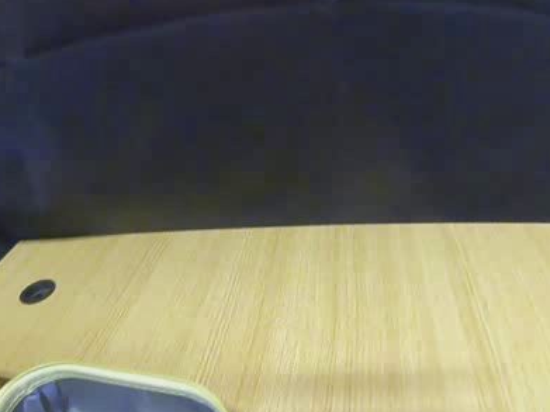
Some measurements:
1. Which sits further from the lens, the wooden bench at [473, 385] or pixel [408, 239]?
pixel [408, 239]
